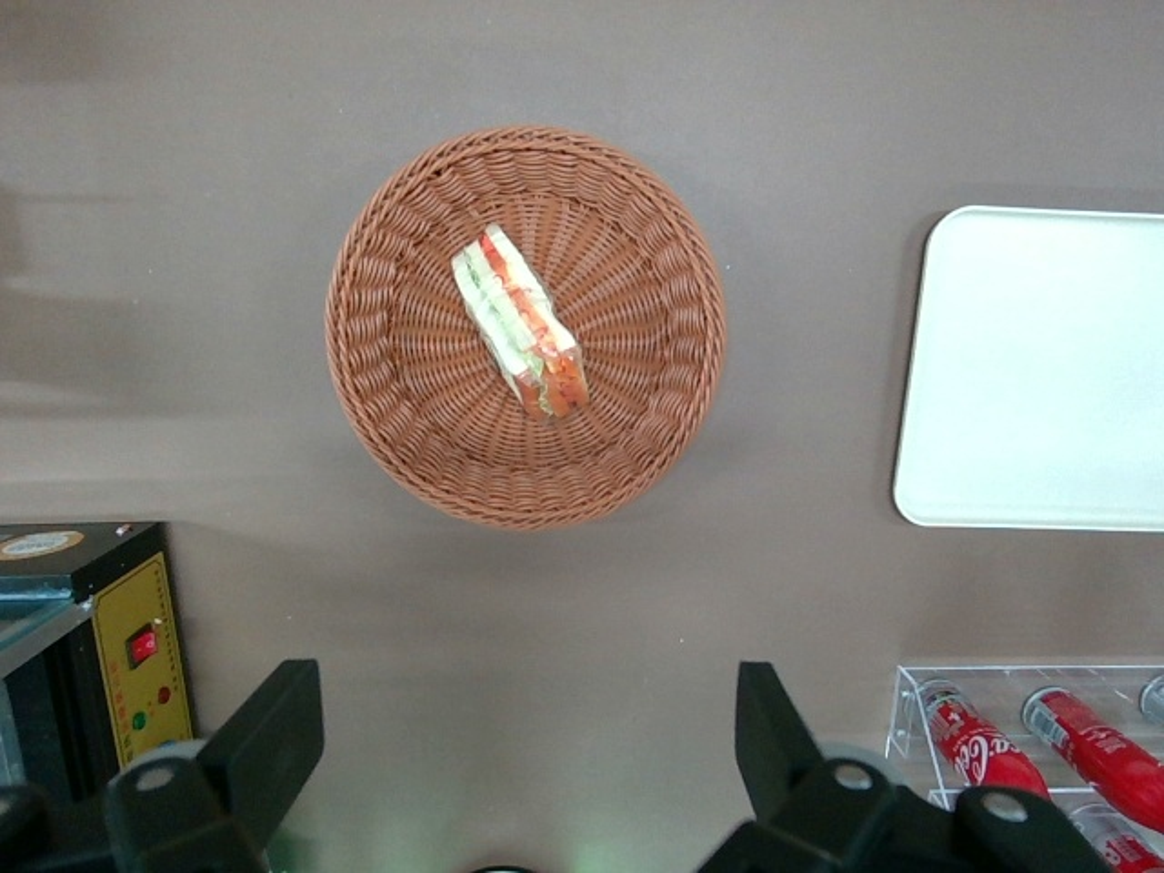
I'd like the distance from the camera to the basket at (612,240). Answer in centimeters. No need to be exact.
55
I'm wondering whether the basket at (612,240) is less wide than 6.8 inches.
Nope.
